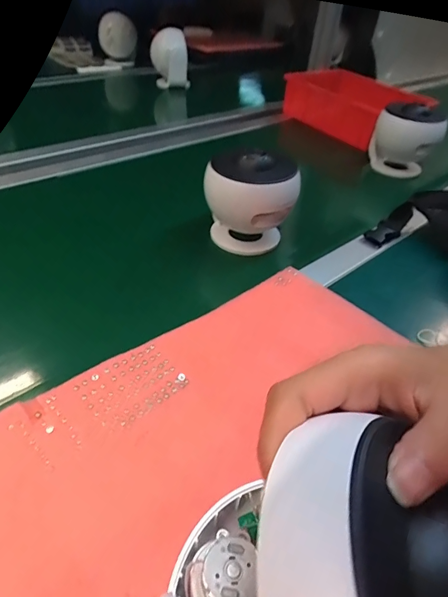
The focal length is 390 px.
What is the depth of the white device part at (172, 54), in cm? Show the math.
Edge pixels: (166, 27), (171, 87)
Physical span ≈ 17.2 cm
Span in pixels = sqrt((171 - 166)^2 + (87 - 27)^2) = 60 px
Distance from the camera = focal length * physical span / span in pixels = 390 * 17.2 / 60 = 111.8 cm
